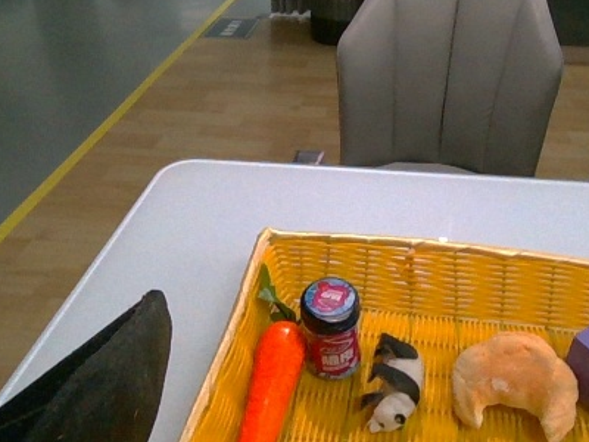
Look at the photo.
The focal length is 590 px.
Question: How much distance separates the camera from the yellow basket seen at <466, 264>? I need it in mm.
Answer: ~538 mm.

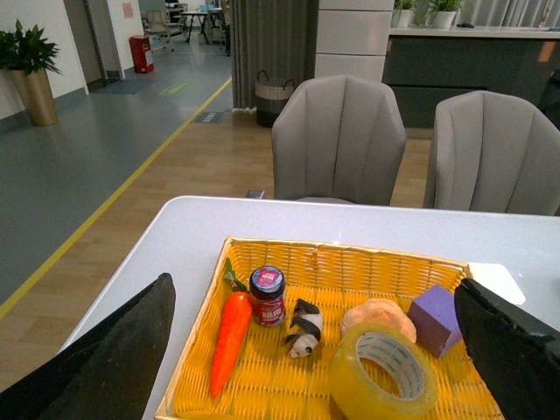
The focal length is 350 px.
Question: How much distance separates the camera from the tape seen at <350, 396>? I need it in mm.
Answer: ~355 mm.

